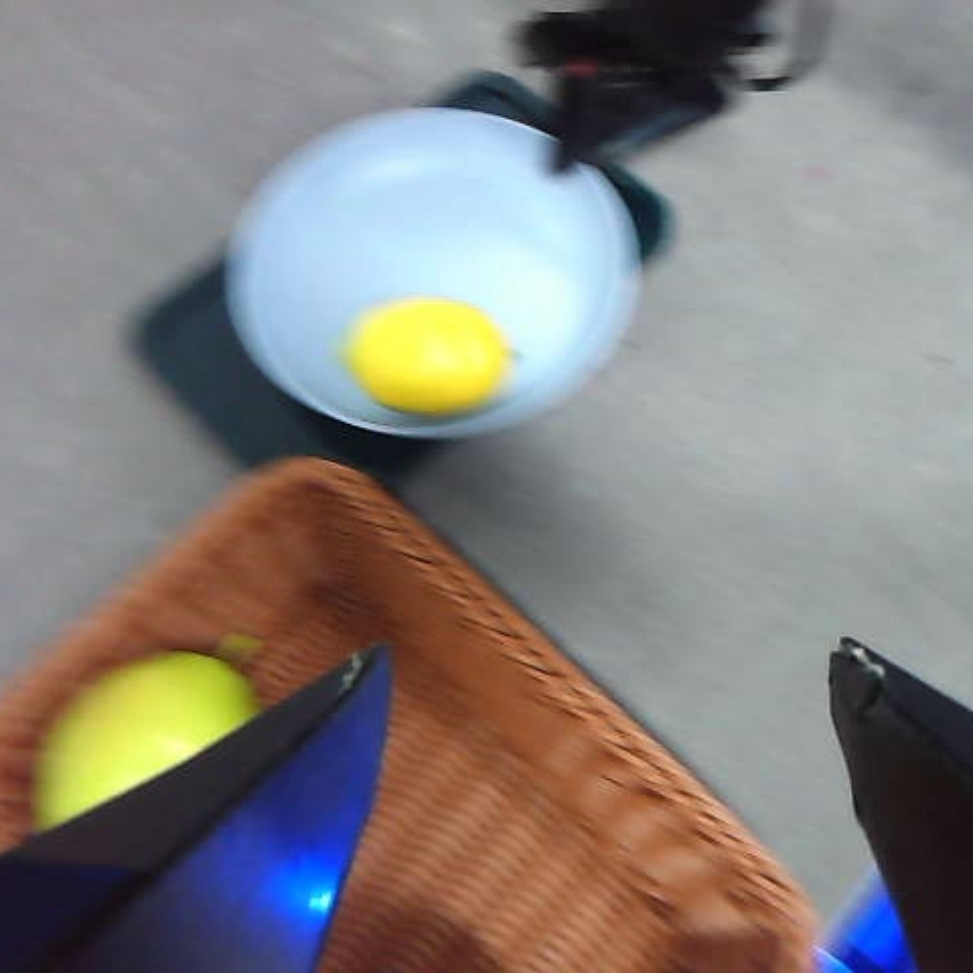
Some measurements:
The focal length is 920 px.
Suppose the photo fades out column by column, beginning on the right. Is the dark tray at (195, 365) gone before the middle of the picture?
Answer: no
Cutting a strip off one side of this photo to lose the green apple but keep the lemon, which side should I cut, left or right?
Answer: left
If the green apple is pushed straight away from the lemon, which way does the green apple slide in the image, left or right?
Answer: left
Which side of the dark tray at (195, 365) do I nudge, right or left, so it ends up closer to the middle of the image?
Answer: left
